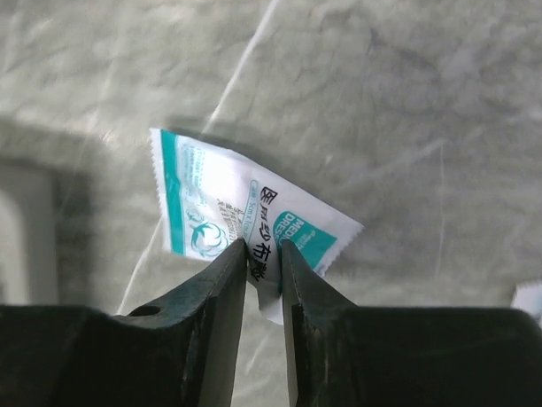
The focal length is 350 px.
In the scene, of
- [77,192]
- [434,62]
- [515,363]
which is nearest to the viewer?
[515,363]

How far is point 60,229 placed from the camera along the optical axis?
158 millimetres

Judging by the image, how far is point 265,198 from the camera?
0.143 metres

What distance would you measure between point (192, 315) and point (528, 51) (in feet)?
0.476

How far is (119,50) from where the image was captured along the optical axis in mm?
126

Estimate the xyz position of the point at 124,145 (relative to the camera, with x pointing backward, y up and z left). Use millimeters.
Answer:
(-141, 23, 59)

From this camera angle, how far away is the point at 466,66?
0.127 m

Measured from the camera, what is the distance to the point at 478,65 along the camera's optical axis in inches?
4.99

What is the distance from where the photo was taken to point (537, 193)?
148mm

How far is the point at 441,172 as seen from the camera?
145 mm

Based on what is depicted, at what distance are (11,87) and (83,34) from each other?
3.7 cm

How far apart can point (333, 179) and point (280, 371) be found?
118 millimetres

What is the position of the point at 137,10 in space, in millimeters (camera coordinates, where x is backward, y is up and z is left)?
(-121, 67, 46)

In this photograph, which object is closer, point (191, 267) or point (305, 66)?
point (305, 66)

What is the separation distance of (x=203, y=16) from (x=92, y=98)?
5.3 cm

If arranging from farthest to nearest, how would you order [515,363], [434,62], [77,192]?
[77,192]
[434,62]
[515,363]

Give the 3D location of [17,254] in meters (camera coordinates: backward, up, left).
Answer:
(-0.124, -0.018, 0.090)

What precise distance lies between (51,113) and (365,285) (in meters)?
0.156

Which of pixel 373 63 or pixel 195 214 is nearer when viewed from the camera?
pixel 373 63

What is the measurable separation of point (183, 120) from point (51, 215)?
76mm

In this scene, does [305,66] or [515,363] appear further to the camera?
[305,66]

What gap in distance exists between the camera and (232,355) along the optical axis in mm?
121

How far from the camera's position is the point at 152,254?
0.536 feet
